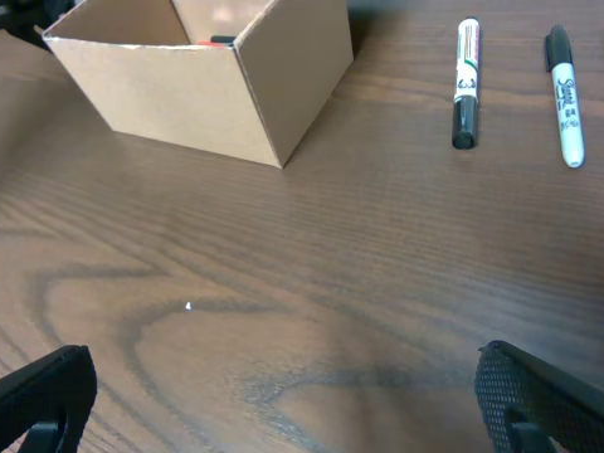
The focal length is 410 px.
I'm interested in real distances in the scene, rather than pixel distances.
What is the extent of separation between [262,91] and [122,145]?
179 mm

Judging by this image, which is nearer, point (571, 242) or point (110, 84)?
point (571, 242)

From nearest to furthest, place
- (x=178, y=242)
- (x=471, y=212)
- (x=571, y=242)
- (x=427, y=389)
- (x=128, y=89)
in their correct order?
1. (x=427, y=389)
2. (x=571, y=242)
3. (x=471, y=212)
4. (x=178, y=242)
5. (x=128, y=89)

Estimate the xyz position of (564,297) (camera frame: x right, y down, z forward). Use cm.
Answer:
(12.6, 3.4, 20.2)

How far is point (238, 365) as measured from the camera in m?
0.22

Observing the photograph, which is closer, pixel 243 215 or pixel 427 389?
pixel 427 389

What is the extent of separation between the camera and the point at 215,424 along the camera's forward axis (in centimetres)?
20.2

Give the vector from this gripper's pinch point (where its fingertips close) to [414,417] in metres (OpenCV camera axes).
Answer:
(0.056, 0.051, 0.091)

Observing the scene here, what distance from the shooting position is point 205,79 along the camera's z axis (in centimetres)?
24.9

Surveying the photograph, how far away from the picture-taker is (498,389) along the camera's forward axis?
88mm

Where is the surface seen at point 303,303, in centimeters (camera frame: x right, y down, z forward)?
(0.1, 4.4, 23.1)

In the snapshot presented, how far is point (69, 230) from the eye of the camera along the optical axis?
0.31m

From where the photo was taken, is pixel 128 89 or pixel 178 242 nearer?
pixel 178 242

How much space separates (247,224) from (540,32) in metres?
0.27

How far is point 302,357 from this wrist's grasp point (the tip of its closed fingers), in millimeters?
123

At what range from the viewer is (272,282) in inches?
9.58

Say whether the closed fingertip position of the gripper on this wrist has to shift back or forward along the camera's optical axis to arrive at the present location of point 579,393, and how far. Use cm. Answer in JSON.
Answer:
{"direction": "back", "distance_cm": 2.3}

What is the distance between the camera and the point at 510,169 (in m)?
0.25

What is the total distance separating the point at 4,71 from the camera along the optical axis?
20.90 inches

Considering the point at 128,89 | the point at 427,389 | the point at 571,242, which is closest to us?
the point at 427,389

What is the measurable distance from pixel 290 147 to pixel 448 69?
0.459ft

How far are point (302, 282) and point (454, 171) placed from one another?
119mm

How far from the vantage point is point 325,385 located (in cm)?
20.2

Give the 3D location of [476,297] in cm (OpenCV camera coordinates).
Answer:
(8.8, 3.6, 21.2)

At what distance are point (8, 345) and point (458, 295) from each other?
283mm

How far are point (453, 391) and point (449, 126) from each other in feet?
0.58

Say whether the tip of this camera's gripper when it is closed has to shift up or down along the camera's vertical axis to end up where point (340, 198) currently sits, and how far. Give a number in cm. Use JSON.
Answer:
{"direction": "up", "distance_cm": 5.3}
